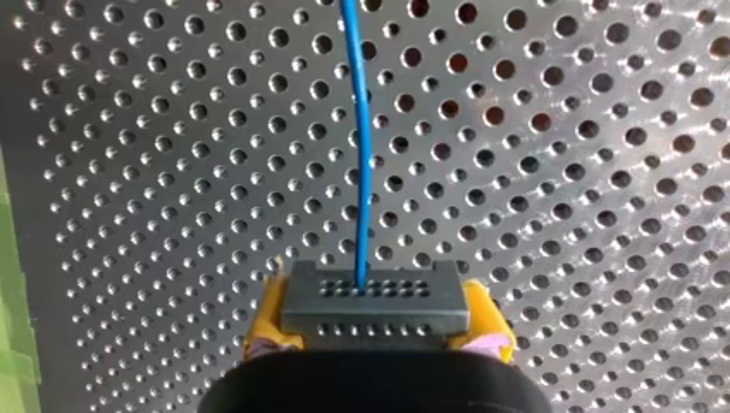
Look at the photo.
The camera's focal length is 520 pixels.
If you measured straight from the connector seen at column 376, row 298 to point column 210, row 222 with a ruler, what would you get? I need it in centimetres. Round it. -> ~19 centimetres.
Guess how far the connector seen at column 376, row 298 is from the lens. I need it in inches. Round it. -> ~5 inches.
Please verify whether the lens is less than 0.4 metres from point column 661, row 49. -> Yep.
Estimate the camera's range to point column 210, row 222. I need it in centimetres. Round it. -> ~29 centimetres.
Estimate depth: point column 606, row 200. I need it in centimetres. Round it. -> ~24 centimetres.
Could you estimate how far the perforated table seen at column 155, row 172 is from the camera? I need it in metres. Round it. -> ~0.28 metres.
